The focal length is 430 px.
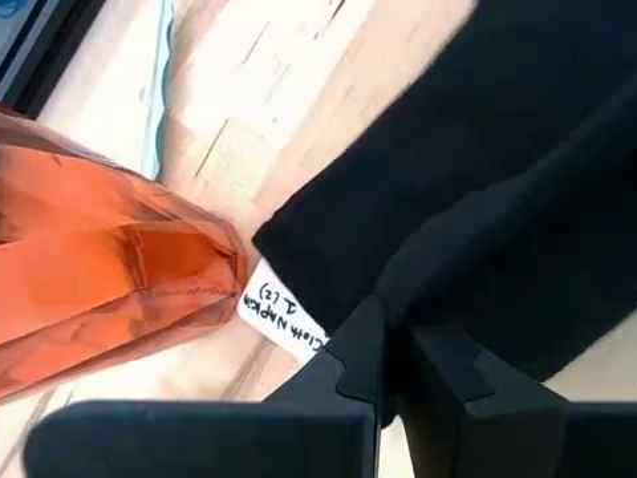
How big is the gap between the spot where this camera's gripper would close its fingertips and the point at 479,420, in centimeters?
5.6

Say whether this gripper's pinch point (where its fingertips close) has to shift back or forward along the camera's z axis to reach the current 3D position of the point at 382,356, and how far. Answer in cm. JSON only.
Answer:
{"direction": "back", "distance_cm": 3.5}

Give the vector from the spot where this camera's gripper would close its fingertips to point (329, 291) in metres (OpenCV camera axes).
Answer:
(-0.013, 0.002, 0.074)

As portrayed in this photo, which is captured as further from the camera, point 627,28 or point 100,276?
point 627,28

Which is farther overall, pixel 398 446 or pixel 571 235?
pixel 398 446

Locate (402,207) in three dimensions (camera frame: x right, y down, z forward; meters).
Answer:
(0.035, -0.013, 0.176)

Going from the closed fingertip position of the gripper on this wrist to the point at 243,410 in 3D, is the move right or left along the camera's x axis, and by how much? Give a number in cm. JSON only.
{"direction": "left", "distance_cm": 2.4}

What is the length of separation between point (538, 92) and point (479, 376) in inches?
5.57

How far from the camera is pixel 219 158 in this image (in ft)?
0.702

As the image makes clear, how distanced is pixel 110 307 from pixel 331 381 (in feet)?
0.266

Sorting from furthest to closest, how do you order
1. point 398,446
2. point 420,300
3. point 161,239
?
1. point 398,446
2. point 161,239
3. point 420,300

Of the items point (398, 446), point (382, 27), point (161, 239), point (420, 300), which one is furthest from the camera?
point (382, 27)

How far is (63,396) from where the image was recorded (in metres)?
0.227

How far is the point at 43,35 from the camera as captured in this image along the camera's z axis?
23.8cm

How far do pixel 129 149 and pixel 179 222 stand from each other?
0.332 feet

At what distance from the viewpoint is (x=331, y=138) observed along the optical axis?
197 mm

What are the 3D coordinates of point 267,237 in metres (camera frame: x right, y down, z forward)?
(-0.023, -0.001, 0.199)

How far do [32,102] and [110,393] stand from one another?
164 millimetres

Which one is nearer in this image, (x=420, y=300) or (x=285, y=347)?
(x=420, y=300)

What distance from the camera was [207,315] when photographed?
0.577 ft

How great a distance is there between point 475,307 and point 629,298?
57 mm

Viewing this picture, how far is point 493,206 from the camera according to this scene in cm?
13.7

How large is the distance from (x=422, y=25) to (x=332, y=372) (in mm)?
176

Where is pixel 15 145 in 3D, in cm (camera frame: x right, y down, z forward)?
(-6.7, -2.1, 10.0)

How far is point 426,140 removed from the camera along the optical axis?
0.583 feet

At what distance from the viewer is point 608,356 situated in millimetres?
153

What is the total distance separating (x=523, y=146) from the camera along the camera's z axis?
16.1cm
